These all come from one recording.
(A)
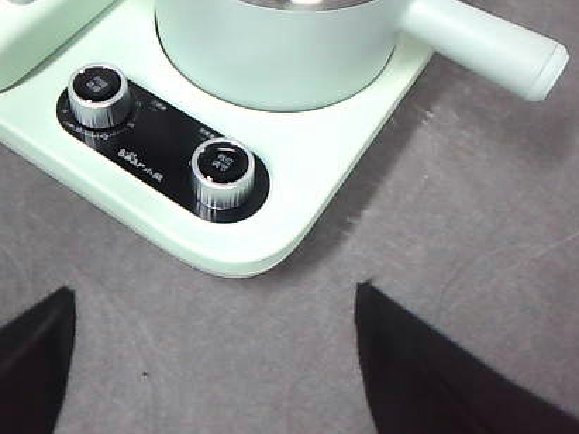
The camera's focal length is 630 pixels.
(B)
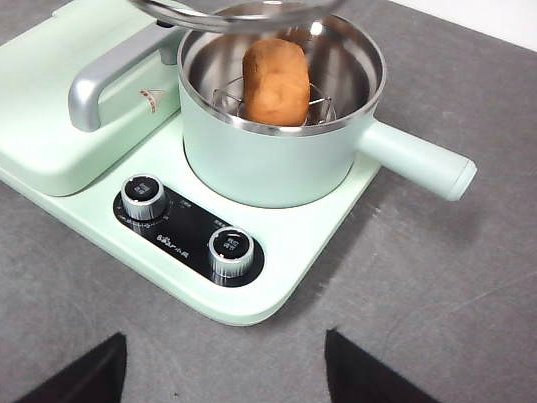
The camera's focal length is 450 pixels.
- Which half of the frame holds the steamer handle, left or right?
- right
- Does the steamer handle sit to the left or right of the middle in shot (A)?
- right
